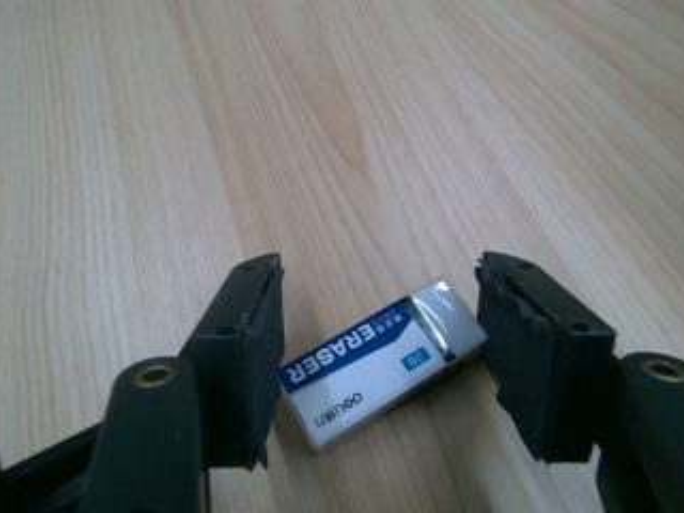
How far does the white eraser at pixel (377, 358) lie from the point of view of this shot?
~9.6 cm

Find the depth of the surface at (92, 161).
~13.8 cm

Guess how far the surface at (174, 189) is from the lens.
~13.2 cm

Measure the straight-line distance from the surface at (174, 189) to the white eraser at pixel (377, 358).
~7.7 cm

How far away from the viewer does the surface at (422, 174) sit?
~13.4 cm

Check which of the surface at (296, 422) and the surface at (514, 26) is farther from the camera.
the surface at (514, 26)

